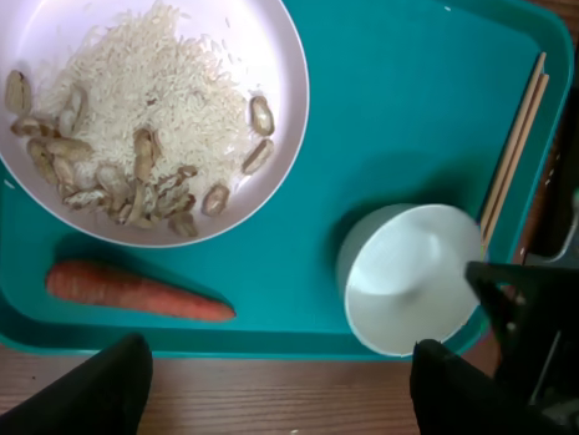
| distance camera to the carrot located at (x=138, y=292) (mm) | 264 |
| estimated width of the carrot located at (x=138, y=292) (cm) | 2 |
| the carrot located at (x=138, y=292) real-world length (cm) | 12 |
